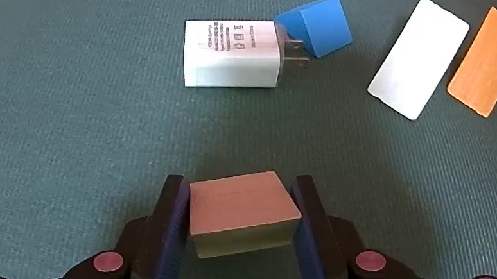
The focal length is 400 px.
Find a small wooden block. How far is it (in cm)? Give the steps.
Position in the image: (244, 213)
Edge pixels: (189, 222), (297, 206)
Size in pixels = sqrt((297 - 189)^2 + (222 - 206)^2) = 109 px
Real size ≈ 2.9 cm
Depth = focal length * real size / size in pixels = 400 * 2.9 / 109 = 10.6 cm
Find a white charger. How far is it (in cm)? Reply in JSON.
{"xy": [232, 53], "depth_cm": 17.0}
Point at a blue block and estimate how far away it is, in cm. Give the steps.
Position in the image: (320, 24)
Edge pixels: (304, 4), (324, 56)
Size in pixels = sqrt((324 - 304)^2 + (56 - 4)^2) = 56 px
Real size ≈ 3.0 cm
Depth = focal length * real size / size in pixels = 400 * 3.0 / 56 = 21.4 cm
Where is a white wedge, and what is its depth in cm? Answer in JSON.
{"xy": [419, 57], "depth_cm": 18.4}
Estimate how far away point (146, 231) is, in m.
0.086
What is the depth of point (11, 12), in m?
0.209
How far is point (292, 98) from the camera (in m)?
0.186
